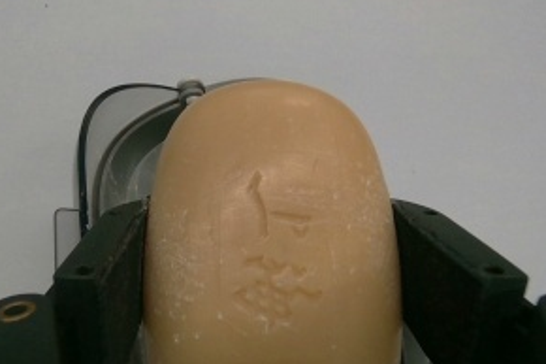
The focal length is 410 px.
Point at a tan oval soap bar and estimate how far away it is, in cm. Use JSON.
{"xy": [272, 295], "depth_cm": 7.2}
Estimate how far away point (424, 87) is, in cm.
21.7
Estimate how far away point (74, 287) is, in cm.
6.5
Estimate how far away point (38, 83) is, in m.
0.20
